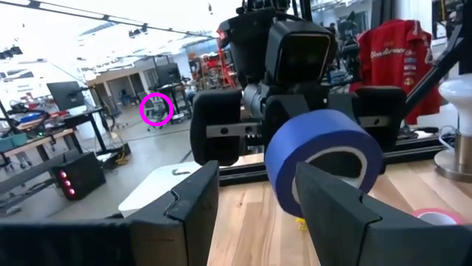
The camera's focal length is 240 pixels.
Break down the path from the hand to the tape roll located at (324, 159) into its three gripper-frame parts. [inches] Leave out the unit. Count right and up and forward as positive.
(+1.4, +0.0, +0.7)

